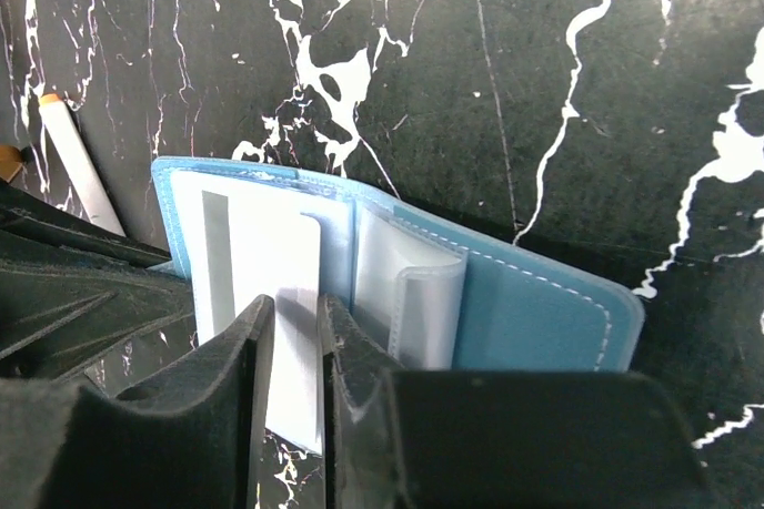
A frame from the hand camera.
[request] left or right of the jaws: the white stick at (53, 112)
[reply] Going by the photo, left.
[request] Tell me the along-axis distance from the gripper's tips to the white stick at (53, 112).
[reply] Around 13.8 cm to go.
